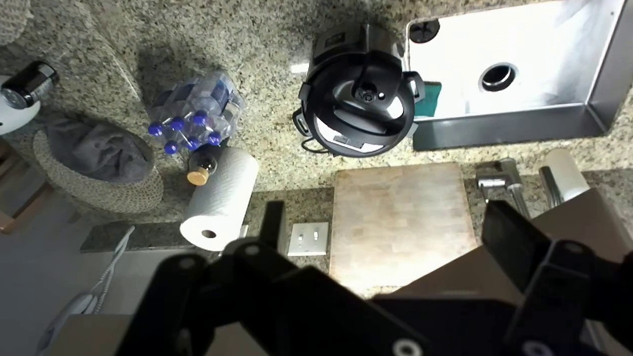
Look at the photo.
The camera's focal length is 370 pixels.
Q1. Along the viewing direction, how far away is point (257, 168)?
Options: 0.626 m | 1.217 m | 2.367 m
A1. 1.217 m

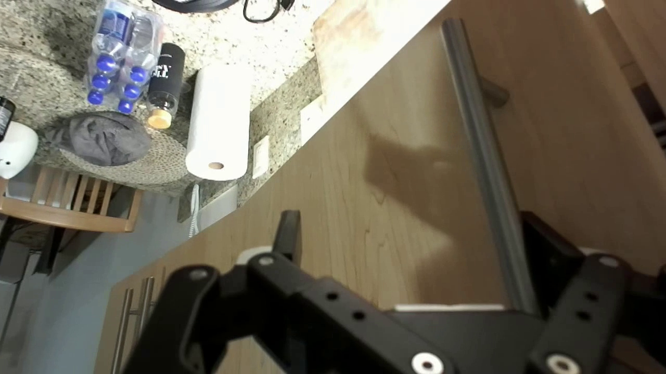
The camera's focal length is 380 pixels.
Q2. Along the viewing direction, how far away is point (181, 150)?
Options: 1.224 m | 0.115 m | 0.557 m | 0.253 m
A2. 1.224 m

